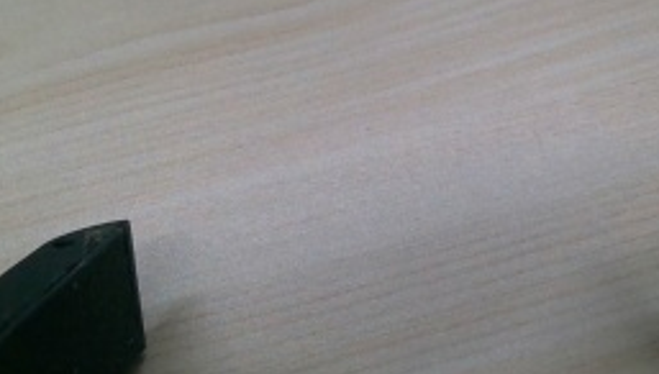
depth to the point at column 39, row 347: 65 mm.
the point at column 1, row 290 distance from viewpoint: 68 mm.
d_depth(the point at column 188, row 37, the point at column 414, row 352): 39 mm.
